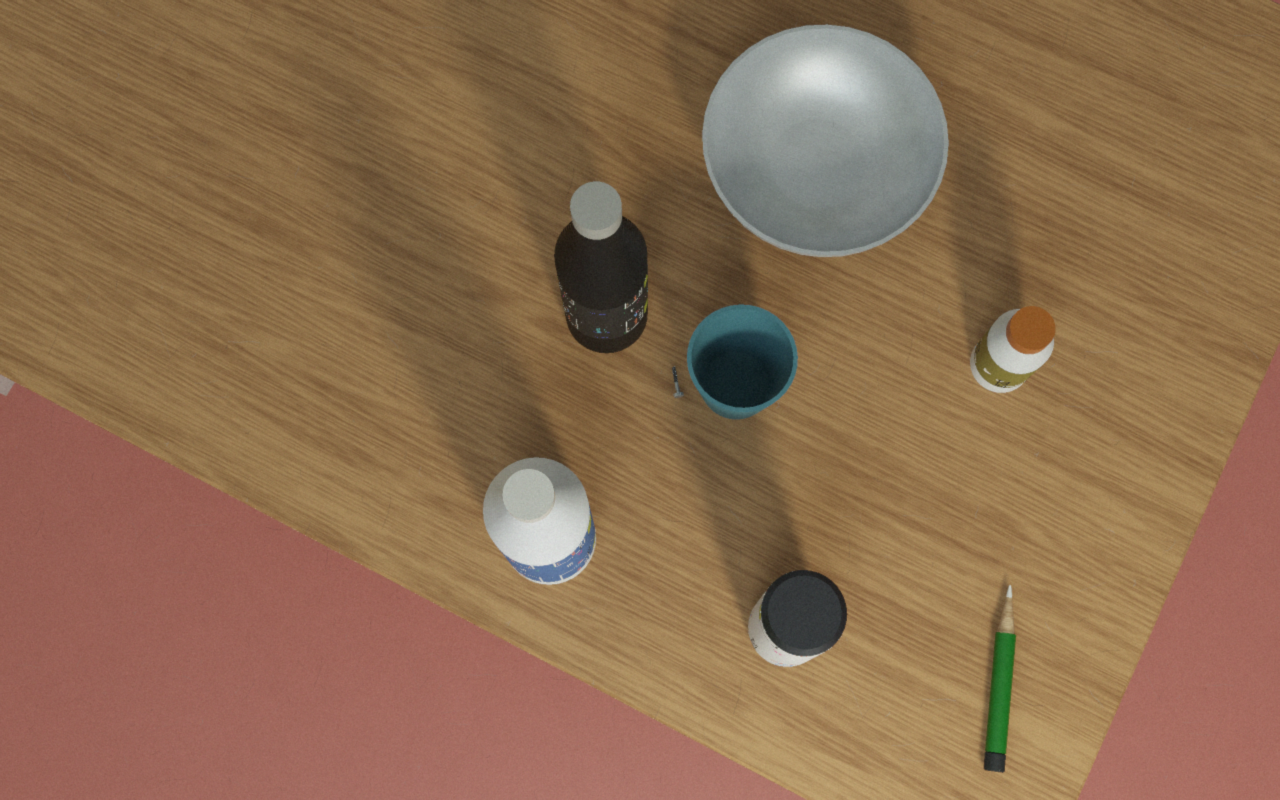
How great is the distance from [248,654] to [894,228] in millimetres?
962

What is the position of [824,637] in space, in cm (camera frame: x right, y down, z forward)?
(11.2, 14.5, 93.9)

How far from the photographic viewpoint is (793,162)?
3.752ft

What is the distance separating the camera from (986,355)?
106.4cm

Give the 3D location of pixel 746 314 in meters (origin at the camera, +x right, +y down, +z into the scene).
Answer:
(0.073, -0.058, 1.051)

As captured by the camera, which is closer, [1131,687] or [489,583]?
[489,583]

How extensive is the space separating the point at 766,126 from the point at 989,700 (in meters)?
0.44

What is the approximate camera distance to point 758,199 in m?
1.13

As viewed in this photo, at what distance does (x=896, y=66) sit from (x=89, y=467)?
1086mm

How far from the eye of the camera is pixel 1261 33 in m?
1.17

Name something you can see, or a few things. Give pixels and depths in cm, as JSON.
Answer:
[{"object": "can", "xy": [797, 618], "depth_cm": 94.2}]

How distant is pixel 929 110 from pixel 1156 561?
0.36 metres

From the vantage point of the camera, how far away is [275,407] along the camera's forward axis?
3.641 feet

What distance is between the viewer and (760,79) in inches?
44.71

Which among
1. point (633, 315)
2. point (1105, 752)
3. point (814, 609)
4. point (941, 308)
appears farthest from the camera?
point (1105, 752)

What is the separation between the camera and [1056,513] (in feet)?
3.58

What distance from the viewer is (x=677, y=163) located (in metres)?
1.15

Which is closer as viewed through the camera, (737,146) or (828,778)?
(828,778)
